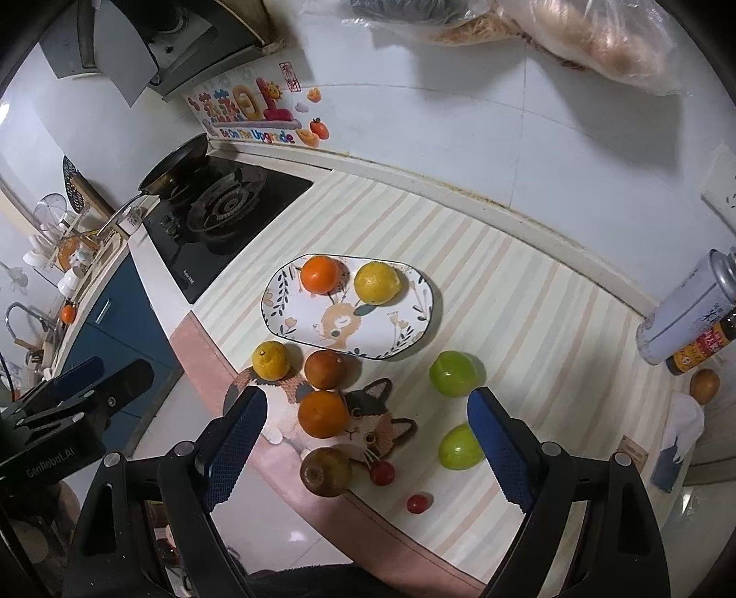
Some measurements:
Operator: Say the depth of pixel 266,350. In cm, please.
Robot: about 38.3 centimetres
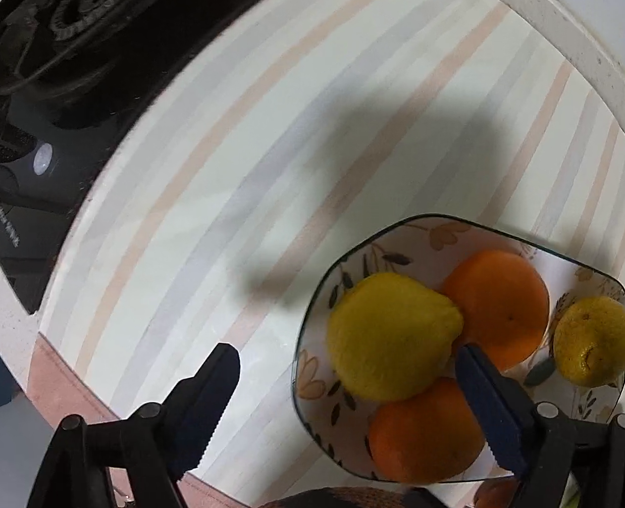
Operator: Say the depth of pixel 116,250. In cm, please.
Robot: about 17.4 centimetres
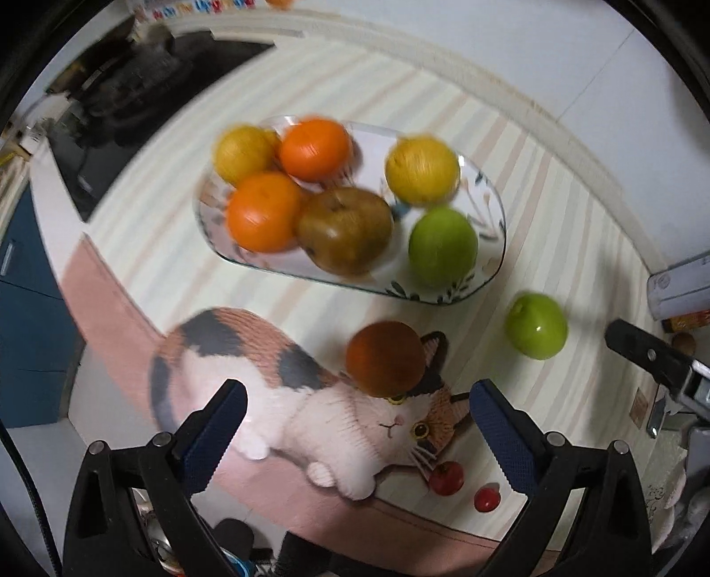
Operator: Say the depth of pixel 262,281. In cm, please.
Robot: about 22.0 centimetres
